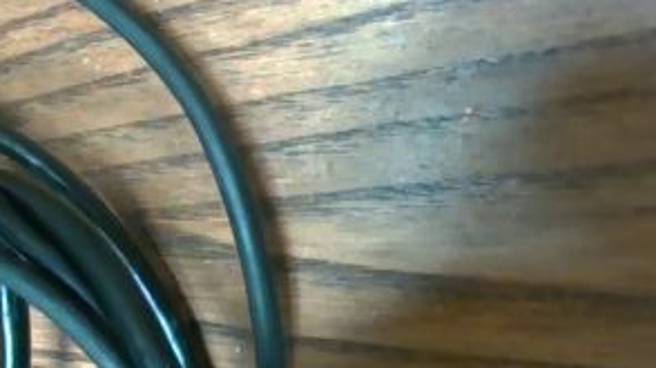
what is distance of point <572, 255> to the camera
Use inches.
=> 3.5 in
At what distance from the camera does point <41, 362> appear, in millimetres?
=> 123 mm
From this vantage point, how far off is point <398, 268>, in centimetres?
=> 9.7 cm
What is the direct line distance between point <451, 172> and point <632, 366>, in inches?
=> 1.2 in
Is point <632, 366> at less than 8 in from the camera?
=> yep
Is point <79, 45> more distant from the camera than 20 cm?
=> nope
